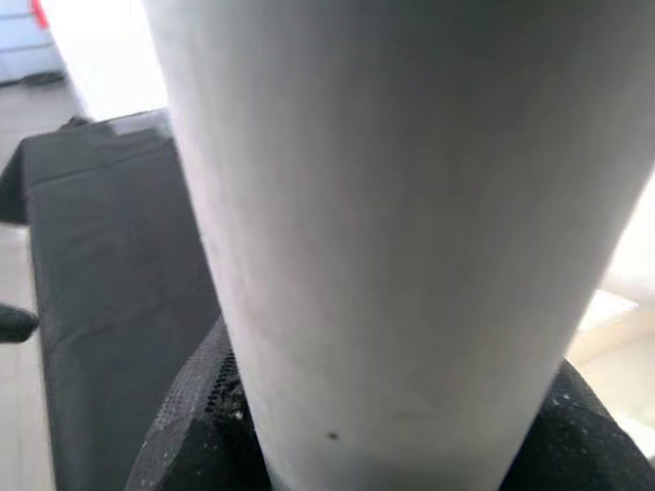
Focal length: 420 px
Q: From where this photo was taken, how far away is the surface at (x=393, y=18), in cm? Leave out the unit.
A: 3.2
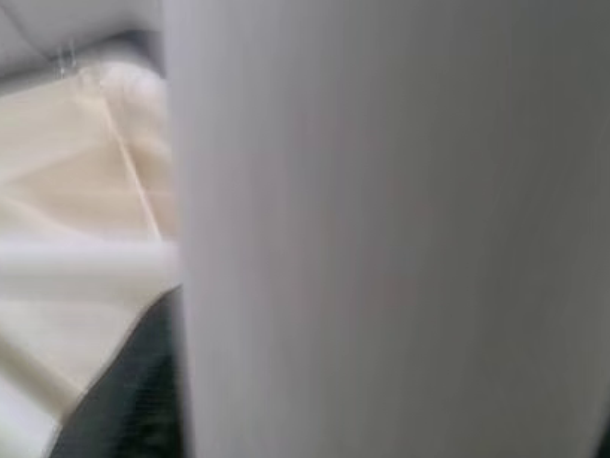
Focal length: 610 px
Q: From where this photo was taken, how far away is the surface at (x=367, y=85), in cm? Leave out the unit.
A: 4.4
